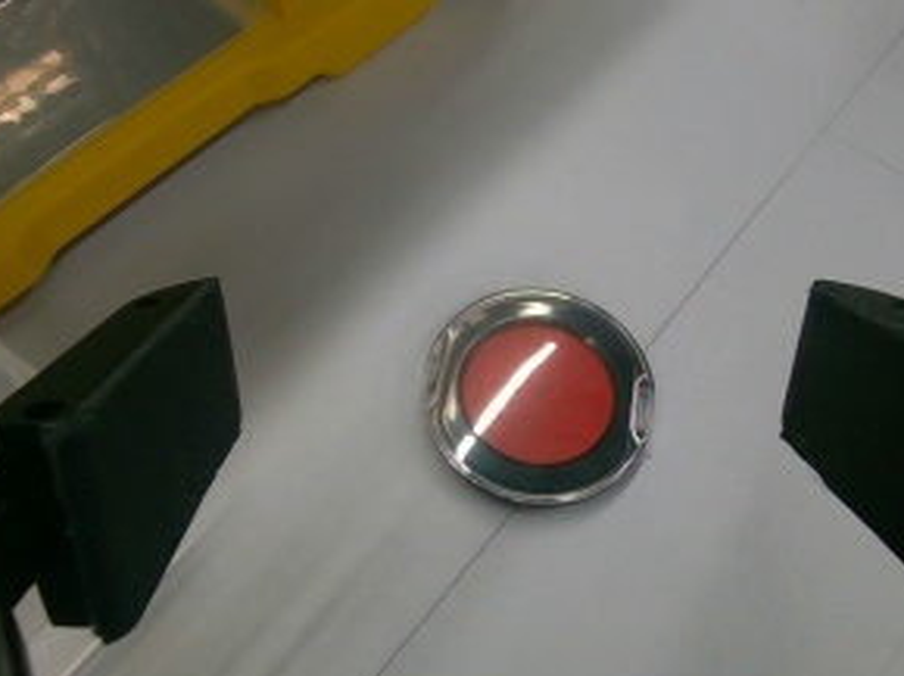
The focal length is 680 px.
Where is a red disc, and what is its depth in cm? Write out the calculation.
Pixel: (537, 387)
Edge pixels: (462, 395), (612, 395)
Size in the image = 612 - 462 = 150 px
Physical size ≈ 4.0 cm
Distance = focal length · physical size / size in the image = 680 · 4.0 / 150 = 18.1 cm
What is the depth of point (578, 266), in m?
0.21
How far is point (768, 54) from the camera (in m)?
0.26
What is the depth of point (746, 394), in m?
0.19
